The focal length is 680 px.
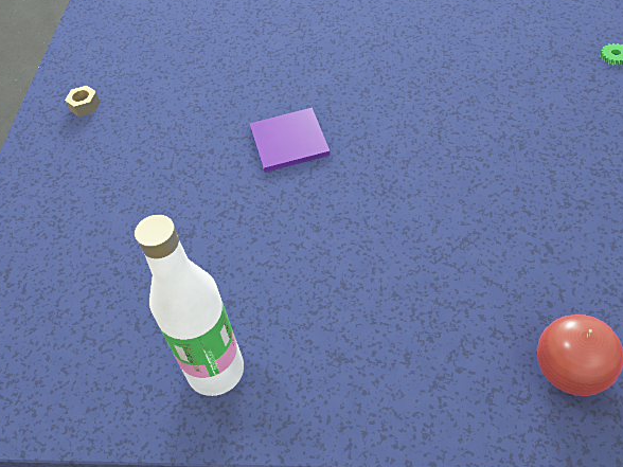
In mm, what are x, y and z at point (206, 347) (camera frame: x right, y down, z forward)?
(-95, 103, 613)

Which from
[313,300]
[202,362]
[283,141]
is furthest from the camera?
[283,141]

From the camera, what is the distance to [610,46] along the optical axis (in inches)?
37.32

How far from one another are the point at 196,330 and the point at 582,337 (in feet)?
1.122

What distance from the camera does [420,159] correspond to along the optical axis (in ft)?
2.817

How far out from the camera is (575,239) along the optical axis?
76.2 cm

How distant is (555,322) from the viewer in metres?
0.640

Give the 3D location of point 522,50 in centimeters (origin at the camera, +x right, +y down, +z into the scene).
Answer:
(29.9, -25.9, 97.1)

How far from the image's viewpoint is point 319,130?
89.5cm

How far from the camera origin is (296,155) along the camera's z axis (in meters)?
0.871

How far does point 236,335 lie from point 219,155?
0.275m

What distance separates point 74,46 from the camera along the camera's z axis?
42.42 inches

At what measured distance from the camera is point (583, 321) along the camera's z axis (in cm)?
62.5

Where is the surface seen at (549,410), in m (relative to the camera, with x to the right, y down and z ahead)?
(0.224, 0.167, 0.644)

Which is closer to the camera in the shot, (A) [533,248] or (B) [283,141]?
(A) [533,248]

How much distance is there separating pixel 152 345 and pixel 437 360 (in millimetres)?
299

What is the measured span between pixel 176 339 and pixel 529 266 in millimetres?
389

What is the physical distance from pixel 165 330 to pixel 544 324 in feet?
1.248

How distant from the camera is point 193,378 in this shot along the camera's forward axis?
66.0 centimetres

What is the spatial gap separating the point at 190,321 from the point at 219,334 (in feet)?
0.156

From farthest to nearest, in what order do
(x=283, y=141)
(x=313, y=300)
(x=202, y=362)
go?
(x=283, y=141), (x=313, y=300), (x=202, y=362)

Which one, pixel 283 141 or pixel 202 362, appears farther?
pixel 283 141
